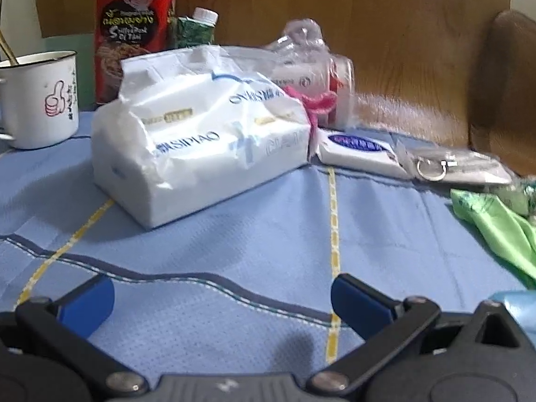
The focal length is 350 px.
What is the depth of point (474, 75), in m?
0.43
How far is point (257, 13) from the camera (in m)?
0.46
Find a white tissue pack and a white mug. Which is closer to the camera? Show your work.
White tissue pack: at (205, 128), depth ~ 23.2 cm
White mug: at (39, 100), depth ~ 28.7 cm
Compare the depths: 23.2 < 28.7
Answer: white tissue pack
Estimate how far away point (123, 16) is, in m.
0.36
